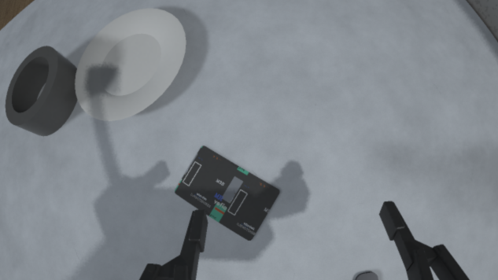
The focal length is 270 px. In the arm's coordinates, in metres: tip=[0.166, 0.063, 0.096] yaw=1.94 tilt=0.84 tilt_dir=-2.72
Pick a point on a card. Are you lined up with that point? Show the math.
Card: at (226, 193)
Going straight down, the gripper lands at: (291, 212)
Gap right in the picture ≈ -0.058 m
Gap up in the picture ≈ 0.020 m
Picture right, in the arm's axes = (cos(yaw), sin(yaw)) = (cos(1.94), sin(1.94)) = (-0.361, 0.933)
Picture up, in the arm's axes = (-sin(yaw), cos(yaw)) = (-0.933, -0.361)
Move = gap right · picture right + gap up · picture up = -0.058 · (-0.361, 0.933) + 0.020 · (-0.933, -0.361) = (0.002, -0.061) m
Goal = tip + move = (0.166, 0.063) + (0.002, -0.061) = (0.168, 0.002) m
Length of the move = √(0.002² + (-0.061)²) = 0.061 m
Lined up (within 0.02 m)? 0.061 ≥ 0.02, so no
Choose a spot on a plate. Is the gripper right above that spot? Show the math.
Plate: at (129, 64)
Going straight down, the gripper lands at: (291, 212)
Gap right in the picture ≈ -0.176 m
Gap up in the picture ≈ 0.167 m
Picture right, in the arm's axes = (cos(yaw), sin(yaw)) = (cos(1.94), sin(1.94)) = (-0.361, 0.933)
Picture up, in the arm's axes = (-sin(yaw), cos(yaw)) = (-0.933, -0.361)
Move = gap right · picture right + gap up · picture up = -0.176 · (-0.361, 0.933) + 0.167 · (-0.933, -0.361) = (-0.092, -0.224) m
Goal = tip + move = (0.166, 0.063) + (-0.092, -0.224) = (0.074, -0.161) m
Length of the move = √((-0.092)² + (-0.224)²) = 0.242 m
Lined up (within 0.02 m)? 0.242 ≥ 0.02, so no
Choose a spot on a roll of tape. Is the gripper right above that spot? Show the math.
Roll of tape: at (52, 97)
Going straight down, the gripper lands at: (291, 212)
Gap right in the picture ≈ -0.257 m
Gap up in the picture ≈ 0.120 m
Picture right, in the arm's axes = (cos(yaw), sin(yaw)) = (cos(1.94), sin(1.94)) = (-0.361, 0.933)
Picture up, in the arm's axes = (-sin(yaw), cos(yaw)) = (-0.933, -0.361)
Move = gap right · picture right + gap up · picture up = -0.257 · (-0.361, 0.933) + 0.120 · (-0.933, -0.361) = (-0.019, -0.283) m
Goal = tip + move = (0.166, 0.063) + (-0.019, -0.283) = (0.147, -0.220) m
Length of the move = √((-0.019)² + (-0.283)²) = 0.284 m
Lined up (within 0.02 m)? 0.284 ≥ 0.02, so no
